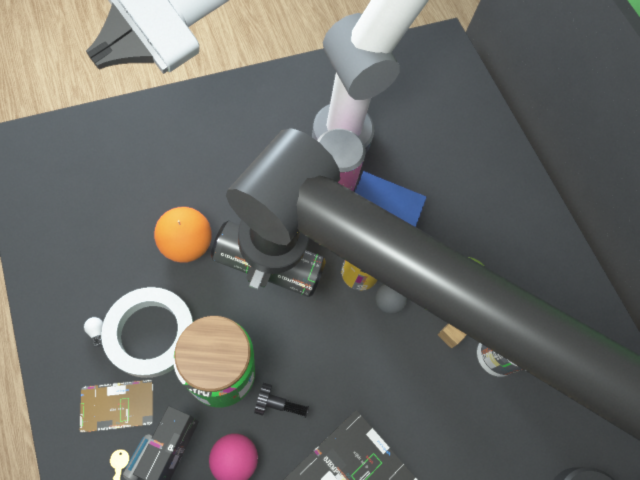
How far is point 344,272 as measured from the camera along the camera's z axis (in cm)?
75.2

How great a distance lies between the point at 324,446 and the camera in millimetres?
678

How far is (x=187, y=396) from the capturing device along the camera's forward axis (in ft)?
2.280

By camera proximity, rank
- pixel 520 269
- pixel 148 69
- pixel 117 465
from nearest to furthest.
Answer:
1. pixel 117 465
2. pixel 520 269
3. pixel 148 69

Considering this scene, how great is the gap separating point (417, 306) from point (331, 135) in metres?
0.265

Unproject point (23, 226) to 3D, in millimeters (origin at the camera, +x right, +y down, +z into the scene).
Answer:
(-410, -19, 760)

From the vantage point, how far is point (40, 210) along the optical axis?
0.771m

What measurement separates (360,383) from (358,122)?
14.24 inches

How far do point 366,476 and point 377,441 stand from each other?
0.141 ft

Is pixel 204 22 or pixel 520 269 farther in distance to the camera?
pixel 204 22

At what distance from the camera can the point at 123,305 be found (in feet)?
2.320

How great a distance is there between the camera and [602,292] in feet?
2.643

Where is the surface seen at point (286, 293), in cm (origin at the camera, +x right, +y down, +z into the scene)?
(-4.6, 7.4, 75.9)

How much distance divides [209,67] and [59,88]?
0.438 metres

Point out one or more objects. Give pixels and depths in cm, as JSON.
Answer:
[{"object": "cube", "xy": [451, 335], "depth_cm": 73.2}, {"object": "card", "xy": [116, 406], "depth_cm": 68.2}]

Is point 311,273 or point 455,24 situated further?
point 455,24

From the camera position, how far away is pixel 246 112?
86.6 centimetres

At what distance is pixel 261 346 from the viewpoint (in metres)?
0.728
